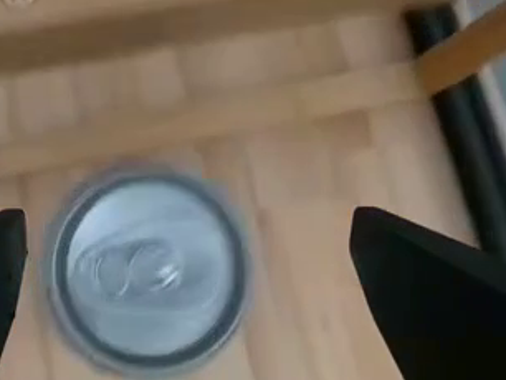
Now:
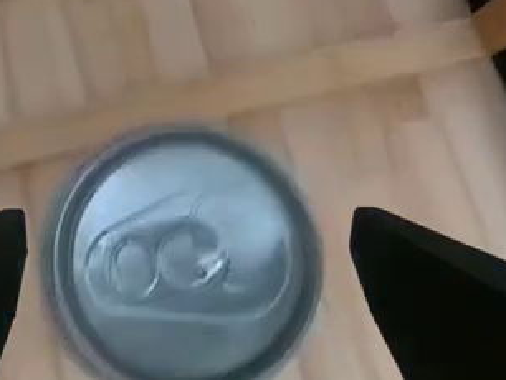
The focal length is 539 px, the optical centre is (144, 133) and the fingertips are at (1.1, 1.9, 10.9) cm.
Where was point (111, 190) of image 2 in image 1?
[98, 215]
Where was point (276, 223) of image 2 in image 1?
[219, 244]
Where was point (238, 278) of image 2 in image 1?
[188, 283]
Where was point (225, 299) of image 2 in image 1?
[178, 299]
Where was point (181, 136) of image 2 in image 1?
[152, 178]
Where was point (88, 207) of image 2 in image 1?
[79, 227]
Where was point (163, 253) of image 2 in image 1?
[133, 265]
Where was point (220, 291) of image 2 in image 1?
[175, 293]
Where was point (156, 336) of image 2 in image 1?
[126, 324]
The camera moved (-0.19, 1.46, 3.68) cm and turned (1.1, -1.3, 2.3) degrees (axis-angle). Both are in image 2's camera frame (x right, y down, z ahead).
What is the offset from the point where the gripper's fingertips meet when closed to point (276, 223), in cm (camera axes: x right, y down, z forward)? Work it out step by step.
Same point in image 1: (219, 244)
Lens distortion: small
Corrected for the turn = (219, 244) rotated by (-1.1, 1.3, -2.3) degrees = (236, 252)
Shift in x = 236 - 276 = -40 px
Pixels from centre = 236 - 144 = 92 px
Depth = (focal length × move right - pixels from centre × move ahead) / shift = (539 × (-0.19) - 92 × 3.68) / (-40) = (-102.41 - 338.56) / (-40) = -440.97 / (-40) = 11.0 cm
Right of the camera = (x - centre x) × depth / focal length = (276 - 144) × 11.0 / 539 = 2.7 cm
Down from the camera = (y - centre y) × depth / focal length = (223 - 133) × 11.0 / 539 = 1.8 cm
Offset = (right, down, depth) - fingertips = (2.7, 1.8, 11.0) - (1.1, 1.9, 10.9) = (1.6, -0.1, 0.1) cm
Between the fingers? yes
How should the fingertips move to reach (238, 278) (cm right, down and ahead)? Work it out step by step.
Same point in image 1: (188, 283)
Lens distortion: small
Corrected for the turn = (188, 283) rotated by (-1.1, 1.3, -2.3) degrees = (207, 292)
Shift in x = 207 - 238 = -31 px
Pixels from centre = 207 - 144 = 63 px
Depth = (focal length × move right - pixels from centre × move ahead) / shift = (539 × (-0.19) - 63 × 3.68) / (-31) = (-102.41 - 231.84) / (-31) = -334.25 / (-31) = 10.8 cm
Right of the camera = (x - centre x) × depth / focal length = (238 - 144) × 10.8 / 539 = 1.9 cm
Down from the camera = (y - centre y) × depth / focal length = (278 - 133) × 10.8 / 539 = 2.9 cm
Offset = (right, down, depth) - fingertips = (1.9, 2.9, 10.8) - (1.1, 1.9, 10.9) = (0.8, 1.0, -0.1) cm
Between the fingers? yes
